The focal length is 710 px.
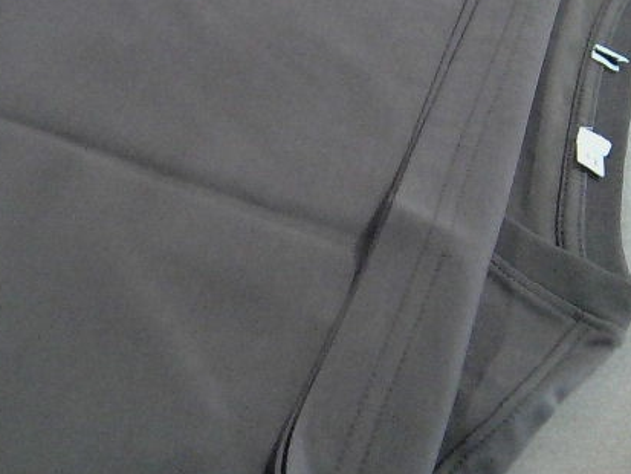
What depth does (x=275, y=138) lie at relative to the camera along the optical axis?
25.0cm

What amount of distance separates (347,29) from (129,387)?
0.166m

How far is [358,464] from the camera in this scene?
19.3 centimetres

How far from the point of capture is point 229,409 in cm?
19.8

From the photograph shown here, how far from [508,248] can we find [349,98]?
0.258 ft

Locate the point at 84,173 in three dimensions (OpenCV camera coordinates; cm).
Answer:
(-7.6, -2.1, 22.6)

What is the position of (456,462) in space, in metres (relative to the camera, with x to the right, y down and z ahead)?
(0.040, 0.064, 0.211)

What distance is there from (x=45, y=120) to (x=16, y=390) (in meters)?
0.093

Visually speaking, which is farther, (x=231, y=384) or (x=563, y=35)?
(x=563, y=35)

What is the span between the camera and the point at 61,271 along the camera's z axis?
0.208 meters

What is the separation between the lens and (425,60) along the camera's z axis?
0.285 metres

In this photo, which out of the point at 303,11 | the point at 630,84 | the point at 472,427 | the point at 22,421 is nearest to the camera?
the point at 22,421

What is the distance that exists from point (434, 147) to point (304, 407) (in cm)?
11.2

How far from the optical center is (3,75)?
237 mm

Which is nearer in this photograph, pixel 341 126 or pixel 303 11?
pixel 341 126

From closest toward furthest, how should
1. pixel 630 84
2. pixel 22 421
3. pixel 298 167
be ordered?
pixel 22 421 < pixel 298 167 < pixel 630 84

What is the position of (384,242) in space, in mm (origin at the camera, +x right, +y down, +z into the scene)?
(22, 2, 235)

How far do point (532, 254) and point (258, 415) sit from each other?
0.112m

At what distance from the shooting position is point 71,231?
0.707 ft

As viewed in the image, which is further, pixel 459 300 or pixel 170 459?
pixel 459 300

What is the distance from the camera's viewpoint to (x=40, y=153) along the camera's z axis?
0.226 m

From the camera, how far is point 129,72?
249 millimetres

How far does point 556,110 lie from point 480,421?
134 millimetres
